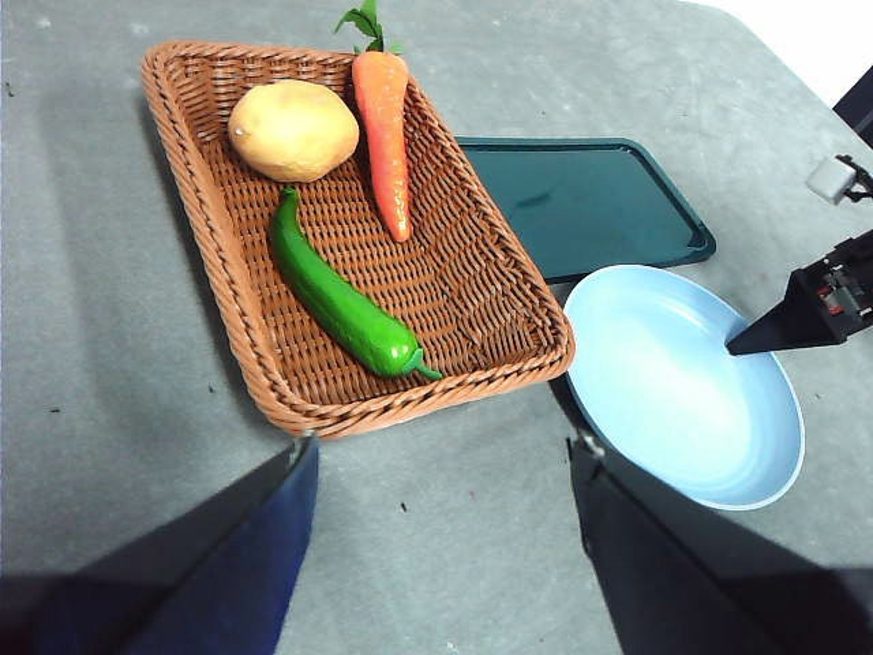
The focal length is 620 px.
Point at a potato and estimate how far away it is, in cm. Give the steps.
Pixel: (295, 131)
Opposite edges: (248, 164), (336, 94)
Size in the image = √((336 − 248)² + (164 − 94)²) = 112 px
True size ≈ 7.5 cm
Distance from the camera = focal length × true size ÷ size in the image = 620 × 7.5 ÷ 112 = 41.5 cm
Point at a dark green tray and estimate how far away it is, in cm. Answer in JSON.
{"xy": [585, 197], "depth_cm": 56.5}
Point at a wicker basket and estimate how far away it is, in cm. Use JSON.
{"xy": [206, 246], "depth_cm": 31.1}
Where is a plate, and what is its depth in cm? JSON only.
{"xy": [681, 390], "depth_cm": 46.9}
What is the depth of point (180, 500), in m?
0.297
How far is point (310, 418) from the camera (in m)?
0.278
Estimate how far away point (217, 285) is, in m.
0.303
